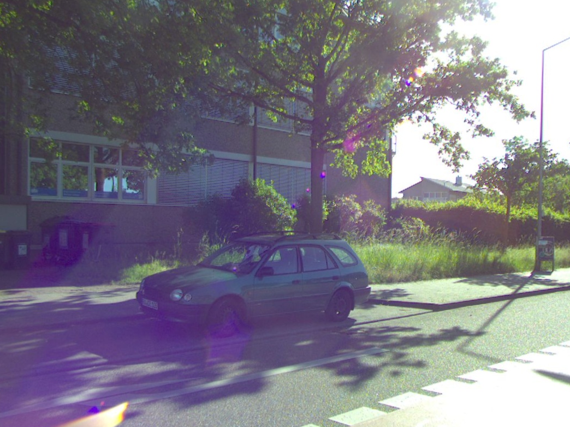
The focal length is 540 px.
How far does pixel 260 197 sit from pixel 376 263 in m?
4.47

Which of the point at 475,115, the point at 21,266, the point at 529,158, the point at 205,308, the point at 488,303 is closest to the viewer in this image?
the point at 205,308

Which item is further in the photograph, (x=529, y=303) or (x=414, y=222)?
(x=414, y=222)

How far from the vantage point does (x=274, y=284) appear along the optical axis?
8199 mm

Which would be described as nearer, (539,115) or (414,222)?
(539,115)

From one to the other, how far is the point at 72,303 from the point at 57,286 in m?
2.00

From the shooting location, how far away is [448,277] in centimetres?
1613

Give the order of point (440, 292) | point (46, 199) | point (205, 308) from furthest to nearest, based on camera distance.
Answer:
1. point (46, 199)
2. point (440, 292)
3. point (205, 308)

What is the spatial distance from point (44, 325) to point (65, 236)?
30.0ft

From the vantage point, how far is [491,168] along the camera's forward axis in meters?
24.6

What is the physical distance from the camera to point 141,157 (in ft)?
34.3

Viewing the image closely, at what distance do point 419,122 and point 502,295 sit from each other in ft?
25.2

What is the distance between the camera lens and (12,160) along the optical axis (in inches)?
713

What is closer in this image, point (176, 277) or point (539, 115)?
point (176, 277)

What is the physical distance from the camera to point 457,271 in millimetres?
17405

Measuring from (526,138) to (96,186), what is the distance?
1970 cm

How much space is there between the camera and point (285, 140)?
26.8 meters

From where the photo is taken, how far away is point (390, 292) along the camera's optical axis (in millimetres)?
12286

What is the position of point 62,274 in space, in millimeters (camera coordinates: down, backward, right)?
(1407, -12729, -5356)

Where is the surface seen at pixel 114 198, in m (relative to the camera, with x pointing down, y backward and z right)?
(-0.56, -20.82, -6.65)

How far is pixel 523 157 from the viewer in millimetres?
24155

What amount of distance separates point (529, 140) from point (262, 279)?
2110 centimetres

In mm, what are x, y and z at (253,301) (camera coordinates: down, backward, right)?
(1261, -7998, -482)
